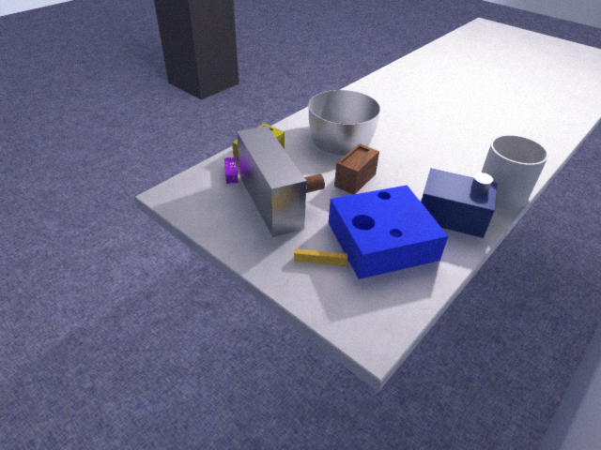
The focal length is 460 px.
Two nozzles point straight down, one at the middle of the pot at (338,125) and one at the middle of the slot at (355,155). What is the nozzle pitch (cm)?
15.8 cm.
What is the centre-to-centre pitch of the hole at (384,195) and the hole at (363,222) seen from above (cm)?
8.6 cm.
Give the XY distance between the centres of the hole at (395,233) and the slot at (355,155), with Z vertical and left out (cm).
23.0 cm.
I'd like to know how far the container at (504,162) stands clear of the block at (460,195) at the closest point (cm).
1.9 cm.
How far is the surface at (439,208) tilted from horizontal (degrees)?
90 deg.
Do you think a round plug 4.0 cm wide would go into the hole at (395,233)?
No.
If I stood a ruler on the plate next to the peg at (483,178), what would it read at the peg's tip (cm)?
2.3 cm.
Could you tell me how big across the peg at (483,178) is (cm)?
3.1 cm.
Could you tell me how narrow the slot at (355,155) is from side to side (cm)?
2.4 cm.
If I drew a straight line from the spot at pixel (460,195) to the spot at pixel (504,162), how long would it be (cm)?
11.1 cm.
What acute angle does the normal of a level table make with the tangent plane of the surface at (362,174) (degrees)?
1 deg.
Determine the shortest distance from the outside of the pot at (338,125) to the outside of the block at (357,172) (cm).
3.3 cm.
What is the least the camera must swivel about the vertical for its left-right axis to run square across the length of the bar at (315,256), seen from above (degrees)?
85 deg.
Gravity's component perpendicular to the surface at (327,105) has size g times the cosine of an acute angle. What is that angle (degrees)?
84 deg.
